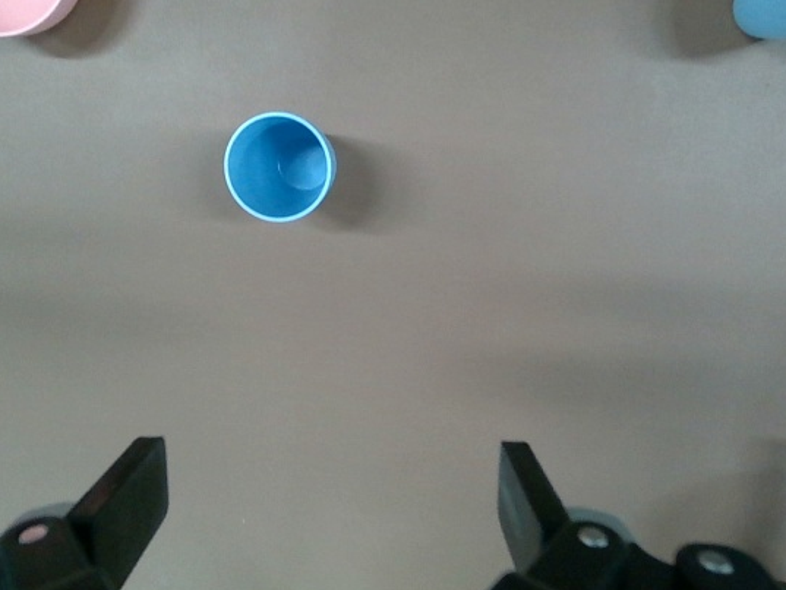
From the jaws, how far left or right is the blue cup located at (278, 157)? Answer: The side offset from the fingertips to the blue cup located at (278, 157) works out to 0.072 metres to the left.
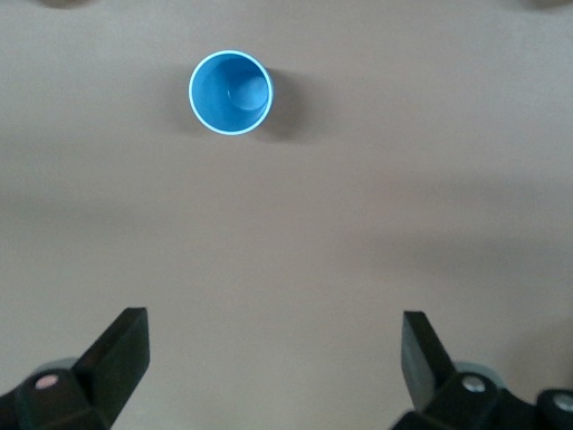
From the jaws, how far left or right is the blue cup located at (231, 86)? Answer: The side offset from the fingertips to the blue cup located at (231, 86) works out to 0.074 metres to the left.
